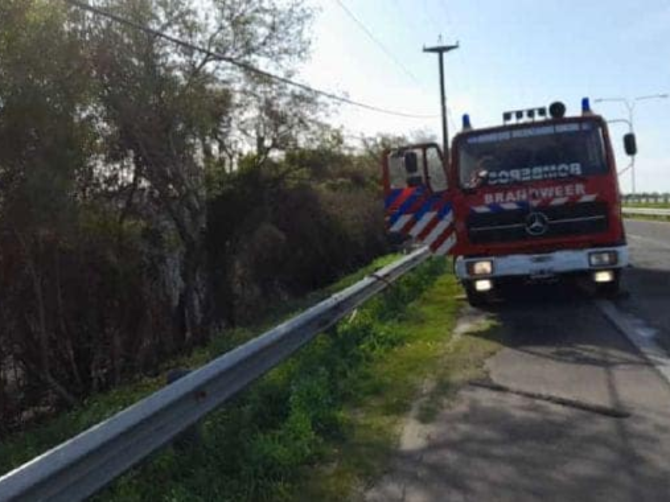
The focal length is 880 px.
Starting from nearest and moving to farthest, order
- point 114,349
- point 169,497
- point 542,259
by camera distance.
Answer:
1. point 169,497
2. point 542,259
3. point 114,349

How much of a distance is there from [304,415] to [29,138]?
6896 mm

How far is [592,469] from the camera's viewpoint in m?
5.08

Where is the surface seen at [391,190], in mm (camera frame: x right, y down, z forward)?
(870, -920, 13498)

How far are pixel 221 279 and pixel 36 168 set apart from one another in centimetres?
1711

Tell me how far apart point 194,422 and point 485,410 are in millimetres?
2335

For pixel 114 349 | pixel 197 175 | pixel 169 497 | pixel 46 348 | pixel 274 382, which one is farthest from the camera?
pixel 197 175

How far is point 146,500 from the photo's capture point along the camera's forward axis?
4993 millimetres

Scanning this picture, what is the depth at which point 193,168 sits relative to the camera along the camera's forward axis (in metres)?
23.5

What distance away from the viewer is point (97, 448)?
413 centimetres

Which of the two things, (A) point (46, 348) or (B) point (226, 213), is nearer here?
(A) point (46, 348)

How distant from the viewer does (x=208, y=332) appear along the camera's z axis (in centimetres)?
2394

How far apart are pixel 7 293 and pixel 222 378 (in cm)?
989

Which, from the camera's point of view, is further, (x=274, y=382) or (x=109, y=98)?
(x=109, y=98)

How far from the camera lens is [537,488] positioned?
484 cm

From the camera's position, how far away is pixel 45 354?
1512 cm

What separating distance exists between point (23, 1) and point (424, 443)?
26.3ft

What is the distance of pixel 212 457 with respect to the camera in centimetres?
550

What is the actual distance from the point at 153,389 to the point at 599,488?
219 inches

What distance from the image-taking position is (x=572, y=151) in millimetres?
11599

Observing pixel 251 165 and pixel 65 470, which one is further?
pixel 251 165

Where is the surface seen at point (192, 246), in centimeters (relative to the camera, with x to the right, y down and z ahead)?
(-388, -13, 2429)

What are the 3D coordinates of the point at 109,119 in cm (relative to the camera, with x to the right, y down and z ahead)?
(-478, -279, 1896)
